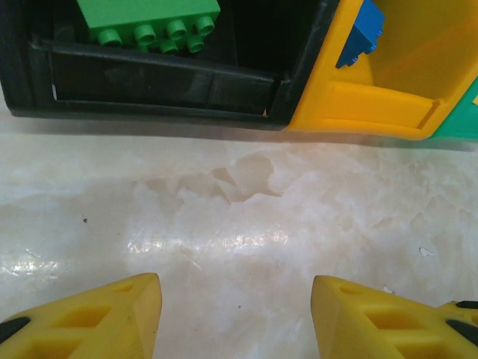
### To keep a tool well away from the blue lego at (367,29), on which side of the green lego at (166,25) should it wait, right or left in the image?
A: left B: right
A

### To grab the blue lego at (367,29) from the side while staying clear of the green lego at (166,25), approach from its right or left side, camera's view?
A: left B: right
B

